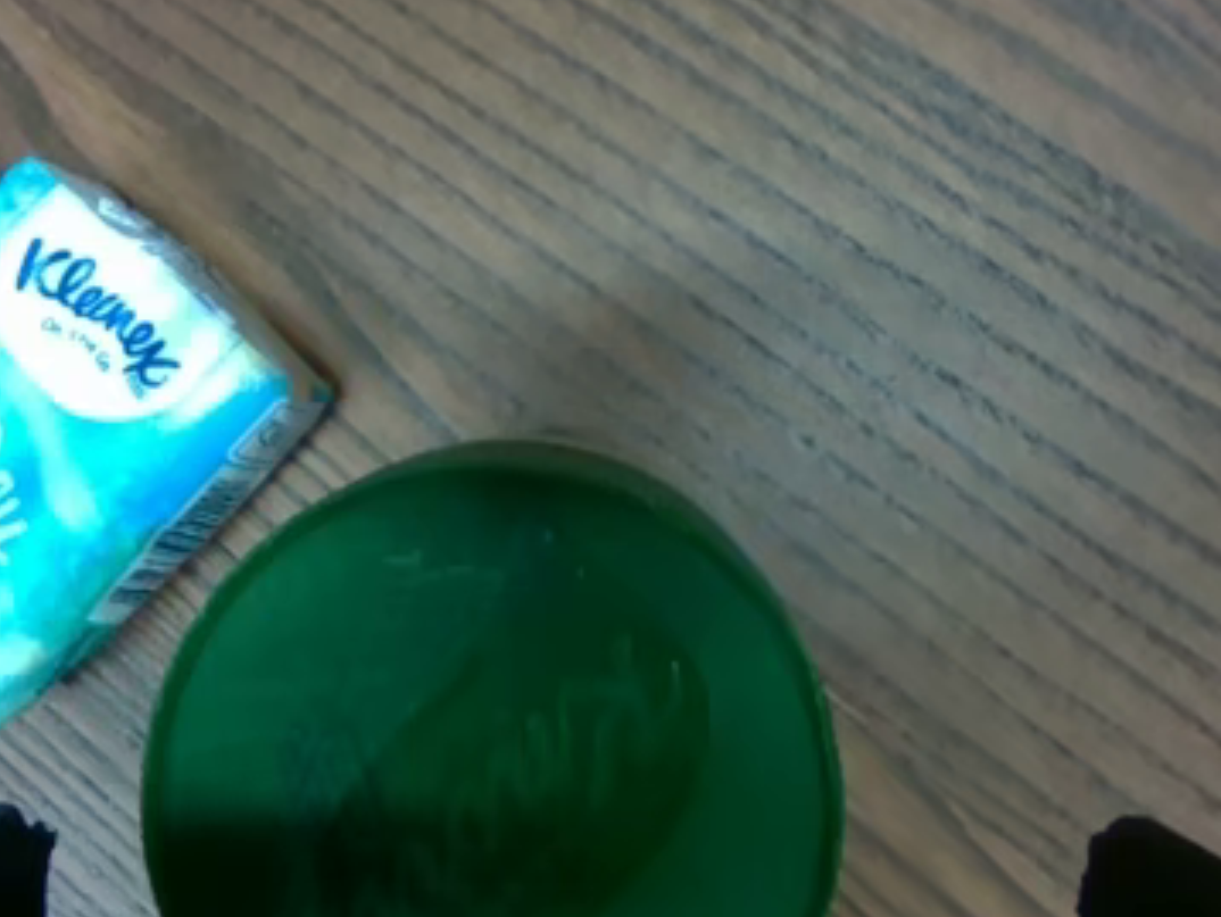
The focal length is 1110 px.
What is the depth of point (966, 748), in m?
0.185
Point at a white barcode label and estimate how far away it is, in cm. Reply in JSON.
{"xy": [277, 434], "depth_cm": 16.9}
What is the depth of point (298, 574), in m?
0.101
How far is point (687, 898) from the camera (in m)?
0.101
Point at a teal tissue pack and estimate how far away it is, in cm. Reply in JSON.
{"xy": [66, 403], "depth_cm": 15.9}
